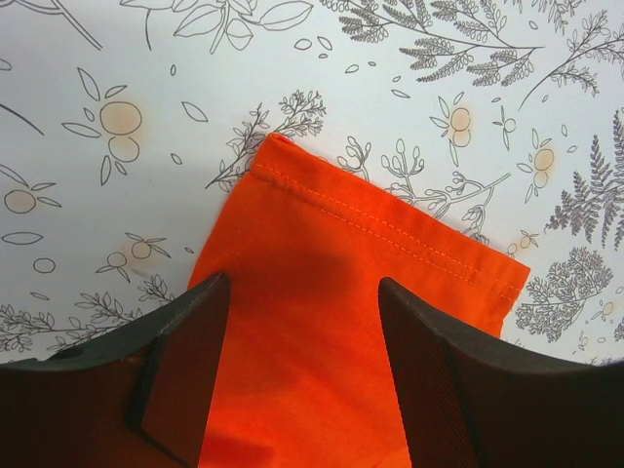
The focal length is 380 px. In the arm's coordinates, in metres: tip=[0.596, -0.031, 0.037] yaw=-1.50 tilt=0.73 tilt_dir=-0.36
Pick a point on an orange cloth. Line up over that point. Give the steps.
Orange cloth: at (306, 238)
Going straight down, the gripper lands at: (293, 277)
Error right in the picture ~ 0.005 m
Error up in the picture ~ 0.016 m
Picture right, in the arm's axes = (cos(yaw), sin(yaw)) = (cos(-1.50), sin(-1.50)) = (0.071, -0.997)
Picture up, in the arm's axes = (-sin(yaw), cos(yaw)) = (0.997, 0.071)
Move = error right * picture right + error up * picture up = 0.005 * (0.071, -0.997) + 0.016 * (0.997, 0.071) = (0.016, -0.004) m
New position = tip + move = (0.596, -0.031) + (0.016, -0.004) = (0.612, -0.035) m
Length of the move = sqrt(0.016**2 + (-0.004)**2) = 0.016 m
Lined up before moving (within 0.02 m)? 0.016 < 0.02, so yes
